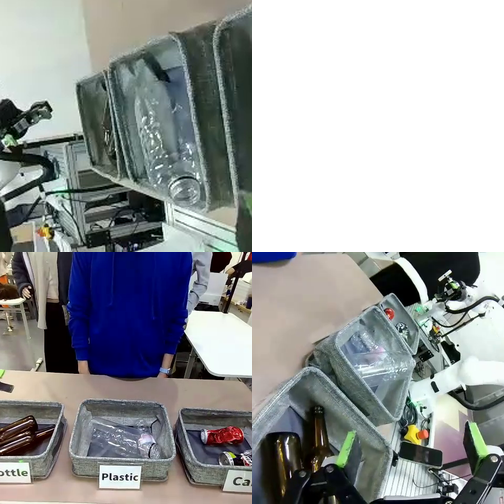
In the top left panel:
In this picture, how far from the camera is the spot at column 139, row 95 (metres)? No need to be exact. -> 0.73 metres
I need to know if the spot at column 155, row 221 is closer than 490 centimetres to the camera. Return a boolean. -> true
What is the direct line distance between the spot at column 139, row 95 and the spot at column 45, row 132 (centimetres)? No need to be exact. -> 141 centimetres
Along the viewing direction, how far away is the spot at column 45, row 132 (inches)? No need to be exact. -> 82 inches
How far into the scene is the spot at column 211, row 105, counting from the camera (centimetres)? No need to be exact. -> 48 centimetres
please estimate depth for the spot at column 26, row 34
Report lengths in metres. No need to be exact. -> 2.15 metres
